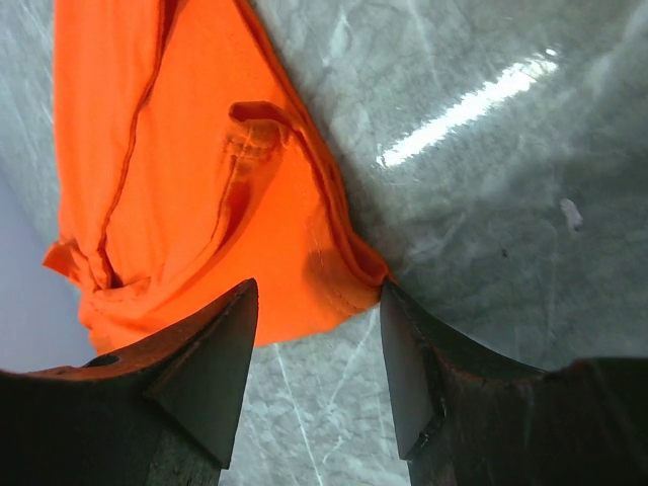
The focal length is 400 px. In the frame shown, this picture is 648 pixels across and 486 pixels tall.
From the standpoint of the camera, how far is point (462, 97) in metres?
0.104

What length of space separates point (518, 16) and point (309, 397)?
0.686 ft

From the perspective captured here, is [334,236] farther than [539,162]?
Yes

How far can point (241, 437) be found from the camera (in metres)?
0.357

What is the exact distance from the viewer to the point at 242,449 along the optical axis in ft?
1.210

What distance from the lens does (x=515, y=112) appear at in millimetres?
97

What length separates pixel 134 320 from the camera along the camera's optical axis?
36.5 centimetres

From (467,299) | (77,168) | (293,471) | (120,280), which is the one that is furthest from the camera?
(120,280)

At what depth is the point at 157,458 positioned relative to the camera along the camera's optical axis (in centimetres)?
6.9

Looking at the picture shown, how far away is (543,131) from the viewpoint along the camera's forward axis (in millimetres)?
94

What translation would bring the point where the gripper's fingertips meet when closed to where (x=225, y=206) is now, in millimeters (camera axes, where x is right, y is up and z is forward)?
(-41, 34, 24)

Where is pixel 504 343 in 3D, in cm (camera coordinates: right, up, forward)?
(5.4, -3.2, 12.5)

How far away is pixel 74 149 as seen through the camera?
32.9 cm

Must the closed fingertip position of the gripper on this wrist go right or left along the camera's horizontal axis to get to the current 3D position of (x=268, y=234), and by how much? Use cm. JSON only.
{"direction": "left", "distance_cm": 2.3}

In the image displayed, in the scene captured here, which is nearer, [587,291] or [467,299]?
[587,291]

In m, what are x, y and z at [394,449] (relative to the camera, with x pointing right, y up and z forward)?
(0.030, -0.101, 0.192)

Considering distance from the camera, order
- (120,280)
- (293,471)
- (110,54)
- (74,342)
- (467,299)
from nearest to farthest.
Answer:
1. (467,299)
2. (110,54)
3. (293,471)
4. (120,280)
5. (74,342)

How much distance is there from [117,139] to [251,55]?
0.159m

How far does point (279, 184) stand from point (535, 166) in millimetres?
94

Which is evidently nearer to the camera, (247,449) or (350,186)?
(350,186)

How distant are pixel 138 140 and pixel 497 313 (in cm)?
22.7

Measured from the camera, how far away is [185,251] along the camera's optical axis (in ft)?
0.766

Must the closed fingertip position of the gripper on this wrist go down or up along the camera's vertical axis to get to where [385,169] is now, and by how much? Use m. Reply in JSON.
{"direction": "up", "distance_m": 0.042}

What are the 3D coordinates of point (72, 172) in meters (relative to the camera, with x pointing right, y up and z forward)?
(-0.233, 0.061, 0.353)

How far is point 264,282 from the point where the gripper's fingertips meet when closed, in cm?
5.3

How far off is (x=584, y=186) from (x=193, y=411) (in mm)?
101
